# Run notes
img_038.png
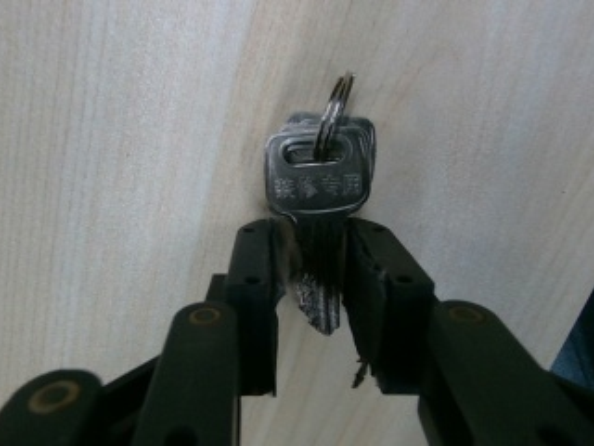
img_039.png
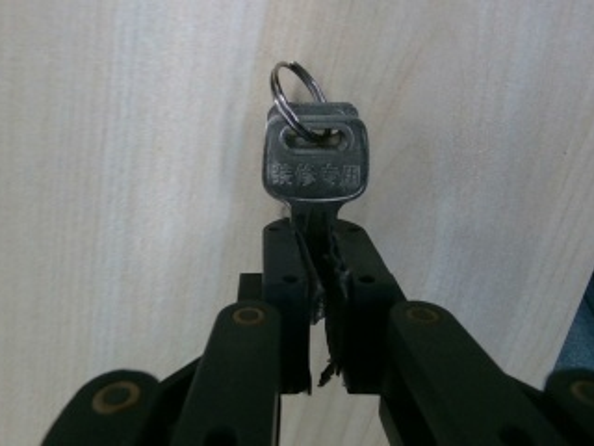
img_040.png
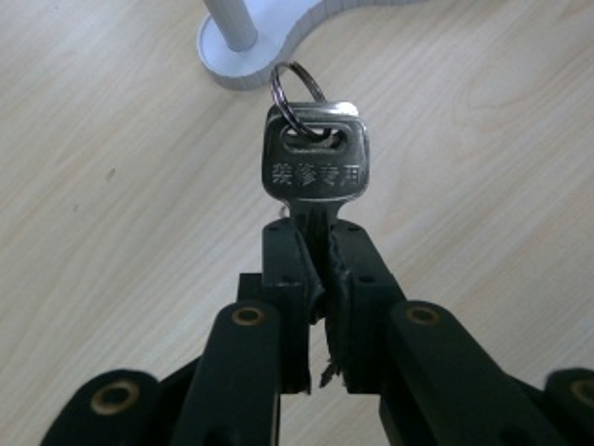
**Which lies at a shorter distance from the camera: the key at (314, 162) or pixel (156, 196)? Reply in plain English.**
Of the key at (314, 162) and pixel (156, 196), nearest the camera position is the key at (314, 162).

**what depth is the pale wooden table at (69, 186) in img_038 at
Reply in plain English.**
The pale wooden table at (69, 186) in img_038 sits 104 millimeters from the camera.

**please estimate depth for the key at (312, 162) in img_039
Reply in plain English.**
The distance between the camera and the key at (312, 162) in img_039 comes out to 83 millimeters.

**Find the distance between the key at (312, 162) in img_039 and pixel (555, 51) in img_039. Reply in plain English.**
The estimated distance from pixel (555, 51) in img_039 to the key at (312, 162) in img_039 is 78 millimeters.

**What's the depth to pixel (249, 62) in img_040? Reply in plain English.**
The distance from the camera to pixel (249, 62) in img_040 is 244 millimeters.

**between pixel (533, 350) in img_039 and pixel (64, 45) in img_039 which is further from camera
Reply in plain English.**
Between pixel (533, 350) in img_039 and pixel (64, 45) in img_039, the greater distance from the camera belongs to pixel (533, 350) in img_039.

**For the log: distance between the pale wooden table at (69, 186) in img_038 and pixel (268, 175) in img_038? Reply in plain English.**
The real-world distance between the pale wooden table at (69, 186) in img_038 and pixel (268, 175) in img_038 is approximately 57 millimeters.

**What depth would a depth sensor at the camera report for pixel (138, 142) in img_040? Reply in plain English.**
In camera coordinates, pixel (138, 142) in img_040 has a depth of 258 millimeters.

